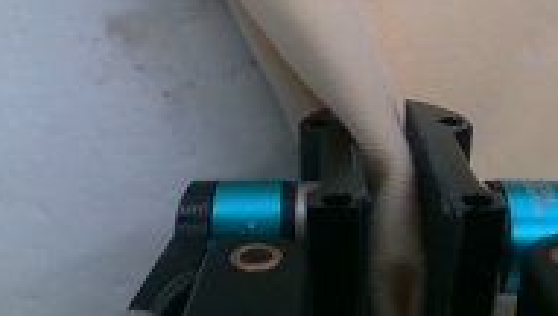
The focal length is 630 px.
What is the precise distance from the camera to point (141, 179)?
11.3 centimetres

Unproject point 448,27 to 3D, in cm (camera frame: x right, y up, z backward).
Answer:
(3.4, 2.6, -12.3)

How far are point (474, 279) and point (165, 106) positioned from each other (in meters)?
0.068

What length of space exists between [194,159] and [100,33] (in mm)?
33

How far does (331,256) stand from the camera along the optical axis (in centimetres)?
8.0

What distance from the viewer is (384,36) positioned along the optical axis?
118 mm

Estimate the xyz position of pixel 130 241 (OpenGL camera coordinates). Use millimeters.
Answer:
(-25, -14, -107)

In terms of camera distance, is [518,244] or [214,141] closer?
[518,244]

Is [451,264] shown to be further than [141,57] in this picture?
No

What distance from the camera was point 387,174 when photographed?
9.3 cm

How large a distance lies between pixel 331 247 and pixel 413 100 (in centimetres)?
4.0

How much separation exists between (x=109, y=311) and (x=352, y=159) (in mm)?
46

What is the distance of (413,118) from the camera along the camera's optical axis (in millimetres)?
97

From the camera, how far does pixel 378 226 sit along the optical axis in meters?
0.091

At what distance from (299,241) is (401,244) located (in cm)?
1.7

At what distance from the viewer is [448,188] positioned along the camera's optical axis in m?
0.078

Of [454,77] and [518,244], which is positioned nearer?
[518,244]

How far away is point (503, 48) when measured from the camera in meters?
0.122

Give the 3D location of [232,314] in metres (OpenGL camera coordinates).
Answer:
(-0.005, -0.016, -0.064)

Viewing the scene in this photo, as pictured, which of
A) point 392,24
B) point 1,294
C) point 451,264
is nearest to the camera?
point 451,264

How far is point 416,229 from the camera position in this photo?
8.9 centimetres

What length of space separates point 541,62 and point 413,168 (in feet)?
0.152

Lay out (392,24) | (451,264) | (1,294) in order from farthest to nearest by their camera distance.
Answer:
(392,24), (1,294), (451,264)
